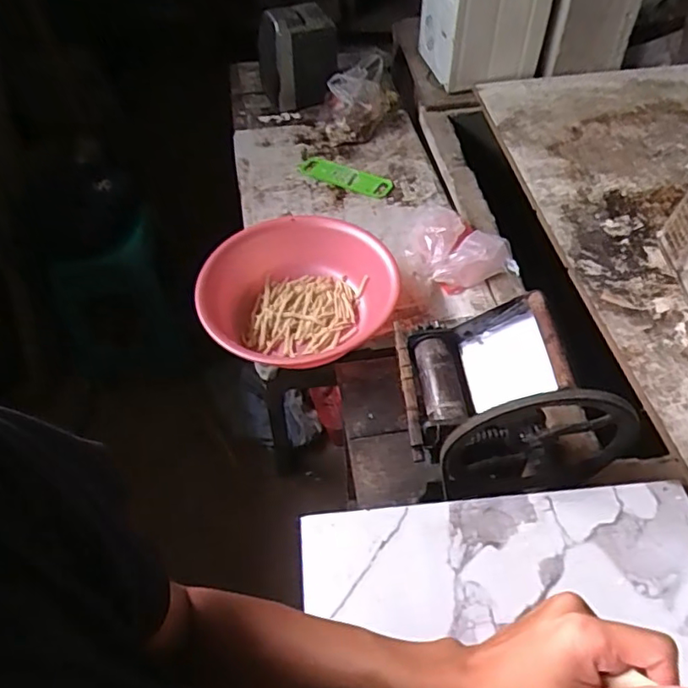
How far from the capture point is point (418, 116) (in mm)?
1883

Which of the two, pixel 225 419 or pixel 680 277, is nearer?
pixel 680 277

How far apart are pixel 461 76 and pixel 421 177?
0.47m

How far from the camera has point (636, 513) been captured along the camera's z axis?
725mm

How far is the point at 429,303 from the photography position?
129.3 centimetres

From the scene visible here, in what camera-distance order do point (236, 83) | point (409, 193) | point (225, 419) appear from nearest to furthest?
point (409, 193), point (225, 419), point (236, 83)

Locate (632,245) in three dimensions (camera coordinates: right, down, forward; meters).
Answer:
(0.678, -0.231, 1.362)

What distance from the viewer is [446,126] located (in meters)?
1.83

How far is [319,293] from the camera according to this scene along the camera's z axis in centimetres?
129.8

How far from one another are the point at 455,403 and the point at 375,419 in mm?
283

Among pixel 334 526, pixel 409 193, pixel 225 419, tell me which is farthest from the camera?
pixel 225 419

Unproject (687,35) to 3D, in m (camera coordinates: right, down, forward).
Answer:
(1.166, -1.046, 1.966)

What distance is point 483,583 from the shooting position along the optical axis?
0.68 meters

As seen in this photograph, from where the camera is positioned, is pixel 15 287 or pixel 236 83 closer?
pixel 15 287

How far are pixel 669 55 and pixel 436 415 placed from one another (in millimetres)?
1988

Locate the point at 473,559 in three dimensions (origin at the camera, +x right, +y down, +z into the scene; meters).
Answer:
(0.156, 0.259, 0.695)

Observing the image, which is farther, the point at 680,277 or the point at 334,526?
the point at 680,277

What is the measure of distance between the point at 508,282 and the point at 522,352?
468 mm

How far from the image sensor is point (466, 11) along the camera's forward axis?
1706mm

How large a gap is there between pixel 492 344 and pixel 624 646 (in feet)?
2.08

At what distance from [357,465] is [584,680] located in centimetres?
73.1

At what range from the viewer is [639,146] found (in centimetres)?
163.0

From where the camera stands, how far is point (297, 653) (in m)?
0.39
